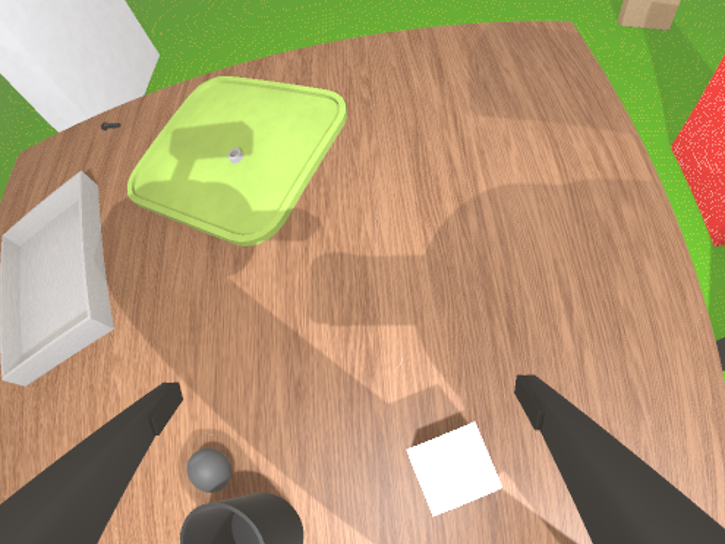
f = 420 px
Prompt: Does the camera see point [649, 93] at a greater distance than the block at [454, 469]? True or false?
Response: true

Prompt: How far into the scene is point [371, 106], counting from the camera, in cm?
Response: 47.3

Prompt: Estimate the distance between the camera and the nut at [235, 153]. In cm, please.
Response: 47.2

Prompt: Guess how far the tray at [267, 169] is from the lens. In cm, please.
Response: 45.6

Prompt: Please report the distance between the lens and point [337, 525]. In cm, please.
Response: 30.5

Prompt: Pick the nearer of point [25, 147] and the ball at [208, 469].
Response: ball at [208, 469]

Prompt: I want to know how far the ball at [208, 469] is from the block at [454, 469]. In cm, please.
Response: 19.6

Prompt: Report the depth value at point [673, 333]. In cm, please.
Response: 31.4

